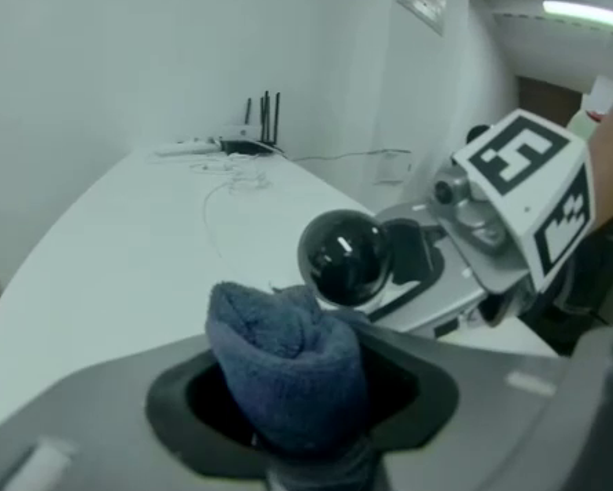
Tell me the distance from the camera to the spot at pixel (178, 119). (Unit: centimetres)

65.6

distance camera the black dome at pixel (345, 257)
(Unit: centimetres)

10.9

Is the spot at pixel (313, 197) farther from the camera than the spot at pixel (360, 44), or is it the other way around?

spot at pixel (360, 44)

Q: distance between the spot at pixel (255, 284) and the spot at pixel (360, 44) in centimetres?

119.6

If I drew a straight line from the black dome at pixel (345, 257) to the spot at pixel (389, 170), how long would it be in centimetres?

118.7

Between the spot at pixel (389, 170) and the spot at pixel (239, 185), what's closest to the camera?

spot at pixel (239, 185)

